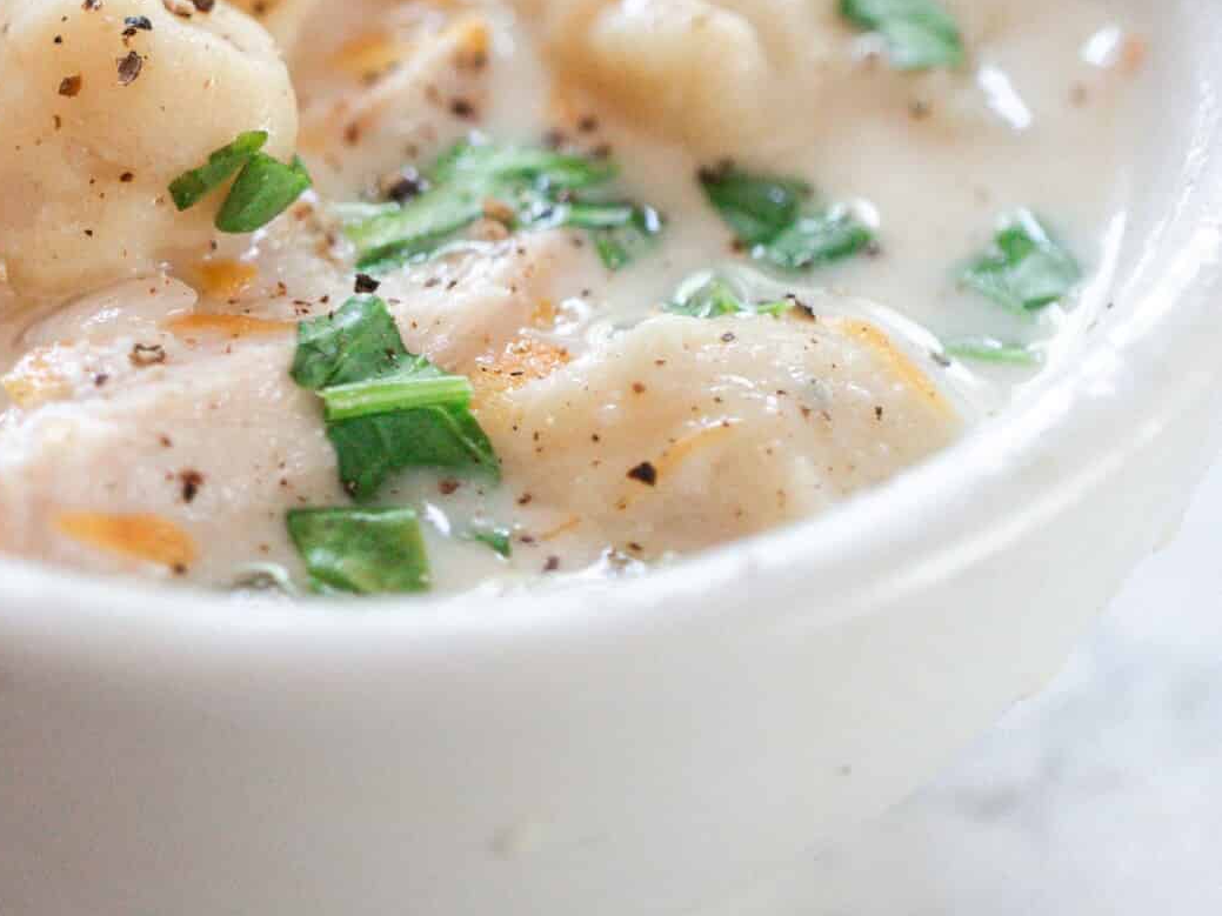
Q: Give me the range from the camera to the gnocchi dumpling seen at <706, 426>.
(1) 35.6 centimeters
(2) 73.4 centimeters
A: (1)
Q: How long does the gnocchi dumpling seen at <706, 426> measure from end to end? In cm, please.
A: 2.7 centimeters
